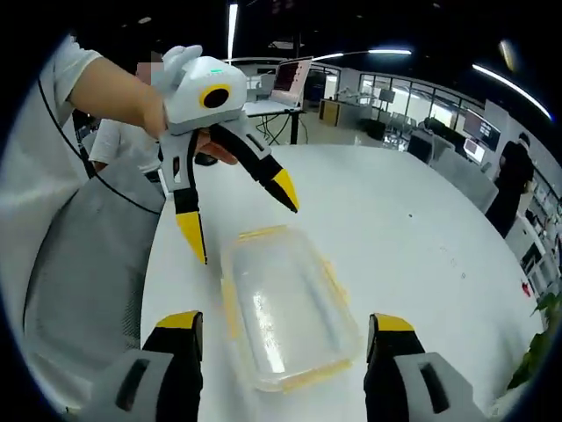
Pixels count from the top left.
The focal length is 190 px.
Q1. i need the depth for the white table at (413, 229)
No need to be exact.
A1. 0.34 m.

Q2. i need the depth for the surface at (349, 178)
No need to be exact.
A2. 0.49 m.

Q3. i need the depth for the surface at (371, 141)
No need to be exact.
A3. 3.45 m.

